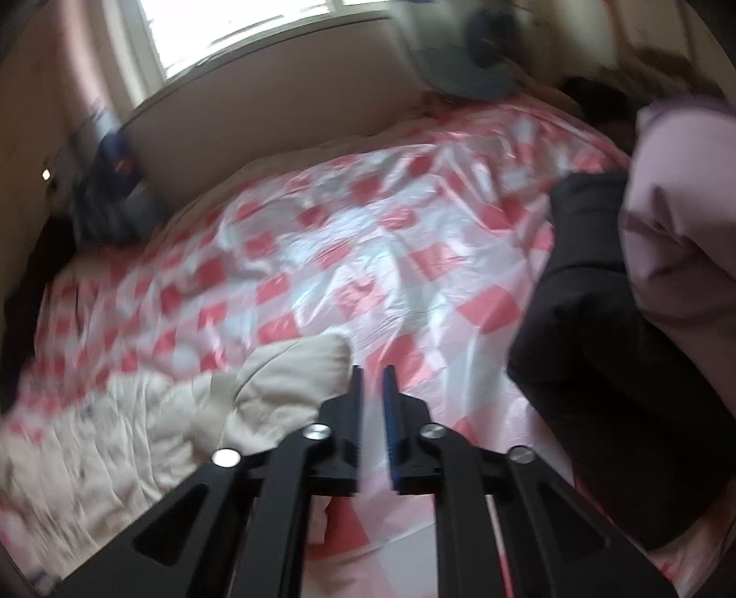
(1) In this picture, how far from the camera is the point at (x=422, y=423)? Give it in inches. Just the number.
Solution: 3.3
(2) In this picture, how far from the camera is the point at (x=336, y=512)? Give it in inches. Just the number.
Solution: 7.7
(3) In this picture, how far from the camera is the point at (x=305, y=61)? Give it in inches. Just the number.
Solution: 23.9
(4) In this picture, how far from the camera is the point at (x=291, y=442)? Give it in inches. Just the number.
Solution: 2.8
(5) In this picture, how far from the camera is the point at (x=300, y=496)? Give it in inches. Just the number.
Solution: 2.1
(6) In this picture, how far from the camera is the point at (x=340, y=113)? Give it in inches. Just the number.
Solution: 28.6
